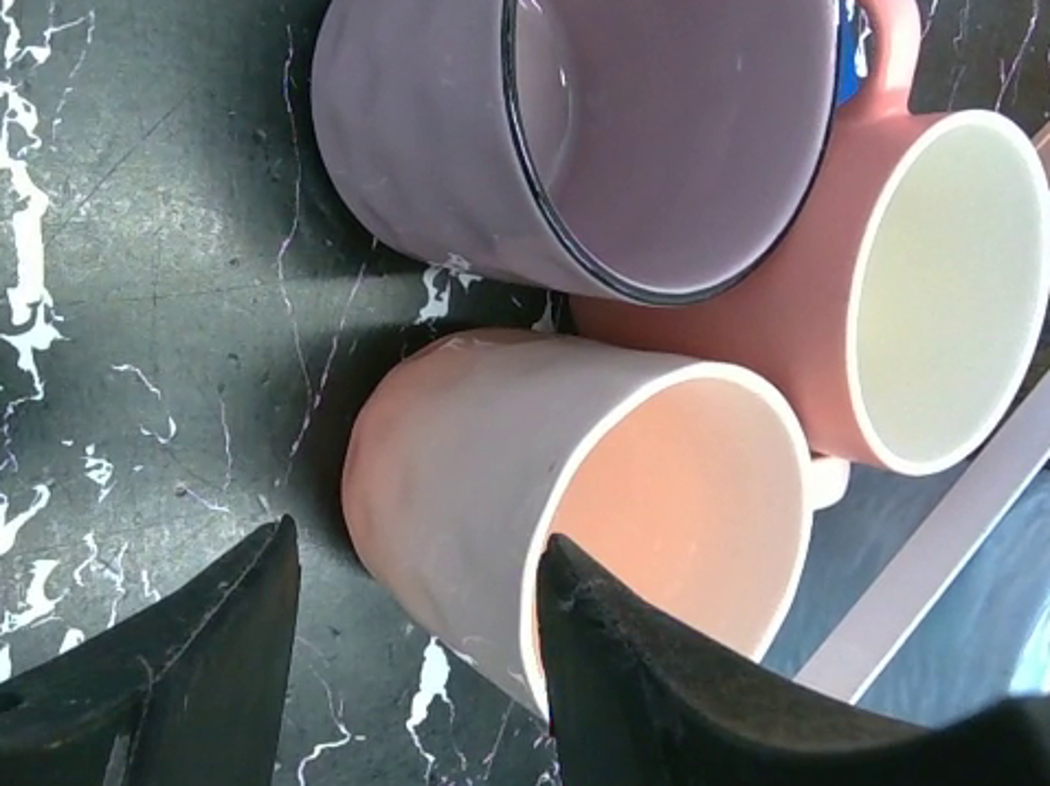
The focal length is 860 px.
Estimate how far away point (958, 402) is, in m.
0.21
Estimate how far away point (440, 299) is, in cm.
24.2
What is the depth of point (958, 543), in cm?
21.0
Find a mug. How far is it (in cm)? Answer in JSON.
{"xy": [506, 440], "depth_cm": 17.6}
